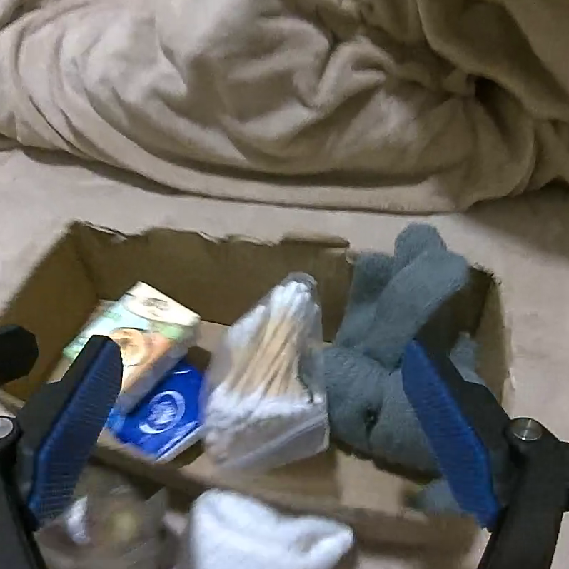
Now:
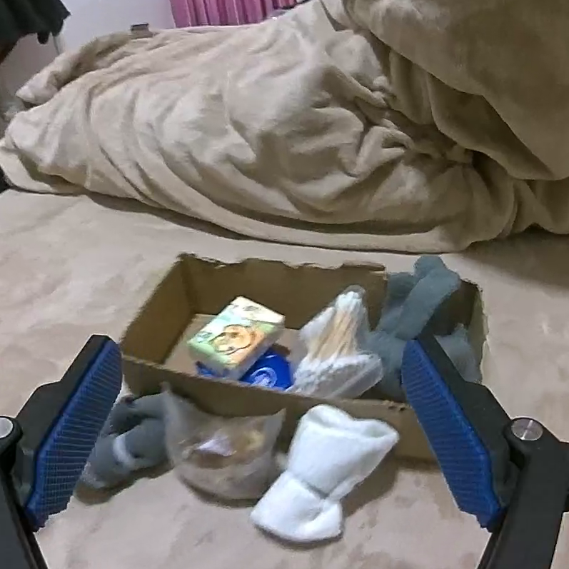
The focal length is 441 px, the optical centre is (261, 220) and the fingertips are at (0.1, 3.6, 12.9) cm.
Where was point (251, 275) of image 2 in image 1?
[160, 250]
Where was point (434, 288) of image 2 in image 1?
[426, 282]
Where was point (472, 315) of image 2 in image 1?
[482, 319]
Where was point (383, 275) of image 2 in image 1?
[346, 256]
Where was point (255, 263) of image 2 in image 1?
[164, 235]
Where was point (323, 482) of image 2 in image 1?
out of view
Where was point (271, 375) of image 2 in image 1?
[178, 403]
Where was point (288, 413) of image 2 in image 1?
[171, 494]
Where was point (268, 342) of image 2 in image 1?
[178, 350]
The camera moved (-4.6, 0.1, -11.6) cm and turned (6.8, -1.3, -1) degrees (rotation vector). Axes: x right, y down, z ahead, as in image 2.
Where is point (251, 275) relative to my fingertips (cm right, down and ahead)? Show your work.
In image 1: (160, 250)
Lens distortion: small
With the camera's turn undone = (160, 250) rotated by (-6.8, 1.3, 1) degrees = (168, 301)
Shift in x = 168 - 251 = -83 px
Pixels from centre = 168 - 261 = -93 px
Depth = (focal length · move right - pixels from centre · move ahead) / shift = (441 · (-4.6) - (-93) · (-11.6)) / (-83) = (-2028.6 - 1078.8) / (-83) = -3107.4 / (-83) = 37.4 cm
Right of the camera = (x - centre x) · depth / focal length = (251 - 261) · 37.4 / 441 = -0.8 cm
Down from the camera = (y - centre y) · depth / focal length = (275 - 220) · 37.4 / 441 = 4.7 cm
From the fingertips = (right, down, depth) - fingertips = (-0.8, 4.7, 37.4) - (0.1, 3.6, 12.9) = (-0.9, 1.1, 24.5) cm
Between the fingers? no
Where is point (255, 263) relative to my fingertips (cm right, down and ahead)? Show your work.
In image 1: (164, 235)
Lens distortion: small
With the camera's turn undone = (164, 235) rotated by (-6.8, 1.3, 1) degrees = (173, 286)
Shift in x = 173 - 255 = -82 px
Pixels from centre = 173 - 261 = -88 px
Depth = (focal length · move right - pixels from centre · move ahead) / shift = (441 · (-4.6) - (-88) · (-11.6)) / (-82) = (-2028.6 - 1020.8) / (-82) = -3049.4 / (-82) = 37.2 cm
Right of the camera = (x - centre x) · depth / focal length = (255 - 261) · 37.2 / 441 = -0.5 cm
Down from the camera = (y - centre y) · depth / focal length = (263 - 220) · 37.2 / 441 = 3.6 cm
From the fingertips = (right, down, depth) - fingertips = (-0.5, 3.6, 37.2) - (0.1, 3.6, 12.9) = (-0.6, 0.0, 24.3) cm
Between the fingers? no
